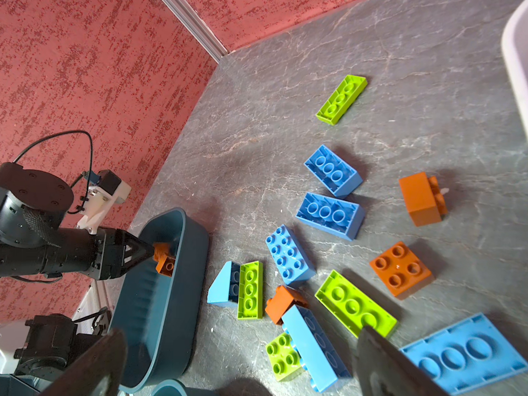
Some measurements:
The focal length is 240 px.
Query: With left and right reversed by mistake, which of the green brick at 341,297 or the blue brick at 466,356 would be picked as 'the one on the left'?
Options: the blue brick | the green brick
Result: the blue brick
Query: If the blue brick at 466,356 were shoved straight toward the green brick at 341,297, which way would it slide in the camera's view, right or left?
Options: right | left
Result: left
